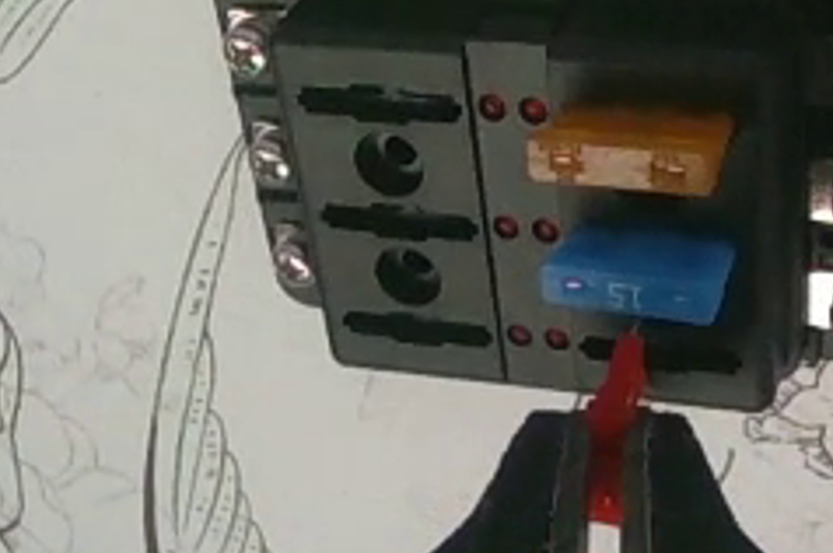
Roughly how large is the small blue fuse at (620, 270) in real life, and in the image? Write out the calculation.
Physical size ≈ 2.0 cm
Edges: (546, 261), (726, 284)
Size in the image = √((726 - 546)² + (284 - 261)²) = 181 px
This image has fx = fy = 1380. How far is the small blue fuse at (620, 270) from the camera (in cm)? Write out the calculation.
Depth = focal length × physical size / size in the image = 1380 × 2.0 / 181 = 15.2 cm
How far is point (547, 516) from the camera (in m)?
0.11
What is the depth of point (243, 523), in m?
0.23
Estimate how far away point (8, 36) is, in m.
0.18
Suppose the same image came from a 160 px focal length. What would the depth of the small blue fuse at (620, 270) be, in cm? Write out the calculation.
Depth = focal length × physical size / size in the image = 160 × 2.0 / 181 = 1.8 cm
